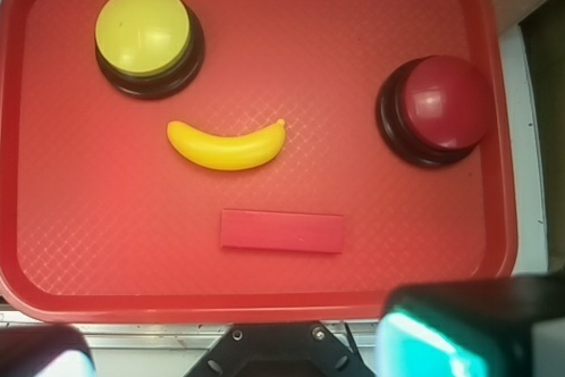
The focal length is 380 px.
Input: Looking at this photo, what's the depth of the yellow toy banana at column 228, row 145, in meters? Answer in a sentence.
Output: The estimated depth of the yellow toy banana at column 228, row 145 from the camera is 0.281 meters.
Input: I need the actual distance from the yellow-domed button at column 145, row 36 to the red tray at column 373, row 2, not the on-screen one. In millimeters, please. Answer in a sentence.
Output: The red tray at column 373, row 2 lies at a distance from the yellow-domed button at column 145, row 36 of about 197 millimeters.
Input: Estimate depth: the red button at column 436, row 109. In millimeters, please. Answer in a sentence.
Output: From the lens, the red button at column 436, row 109 is about 273 millimeters away.
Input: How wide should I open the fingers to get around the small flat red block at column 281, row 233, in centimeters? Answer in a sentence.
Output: Width-wise, the small flat red block at column 281, row 233 comes in at 2.8 centimeters.
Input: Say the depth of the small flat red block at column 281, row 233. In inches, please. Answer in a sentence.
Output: Measured from the camera, the small flat red block at column 281, row 233 is 11.2 inches away.
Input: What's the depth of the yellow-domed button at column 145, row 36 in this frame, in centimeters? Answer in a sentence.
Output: From where the picture was taken, the yellow-domed button at column 145, row 36 is about 27.4 centimeters away.
